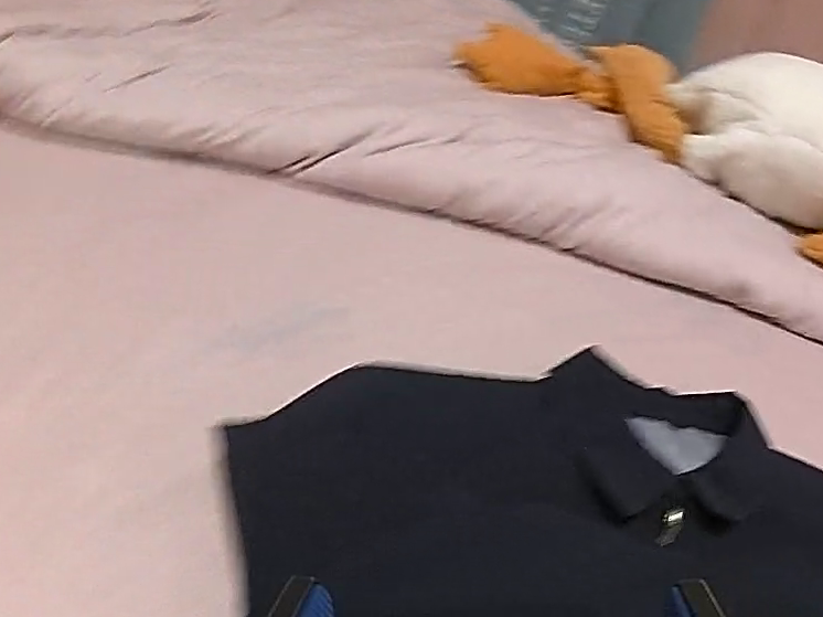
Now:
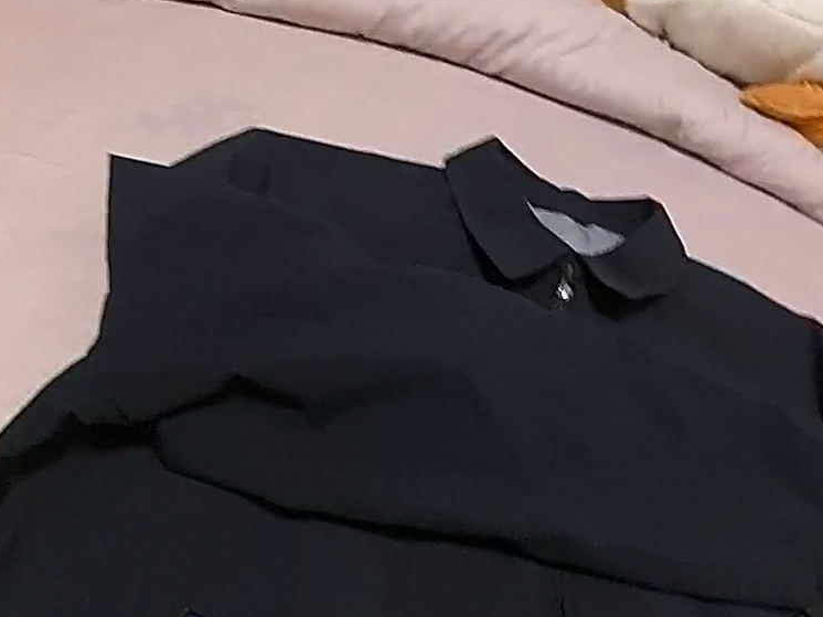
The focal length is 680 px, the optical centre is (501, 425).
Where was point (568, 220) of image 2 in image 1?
[662, 427]
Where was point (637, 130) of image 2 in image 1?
[705, 297]
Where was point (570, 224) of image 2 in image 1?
[665, 433]
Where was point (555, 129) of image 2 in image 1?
[632, 307]
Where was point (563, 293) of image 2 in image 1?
[670, 519]
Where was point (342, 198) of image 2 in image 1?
[459, 436]
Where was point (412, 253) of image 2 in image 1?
[533, 493]
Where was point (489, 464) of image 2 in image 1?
out of view
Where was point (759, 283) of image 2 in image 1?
out of view
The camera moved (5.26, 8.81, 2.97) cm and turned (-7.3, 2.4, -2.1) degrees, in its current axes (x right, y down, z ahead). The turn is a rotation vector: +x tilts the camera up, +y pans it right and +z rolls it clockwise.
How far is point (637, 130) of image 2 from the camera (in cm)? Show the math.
Match in image 1: (705, 297)
Lens distortion: too large to triangulate
Depth by eye ≈ 64.4 cm
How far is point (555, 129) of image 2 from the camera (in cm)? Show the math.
Match in image 1: (632, 307)
Lens distortion: too large to triangulate
Depth by eye ≈ 57.6 cm
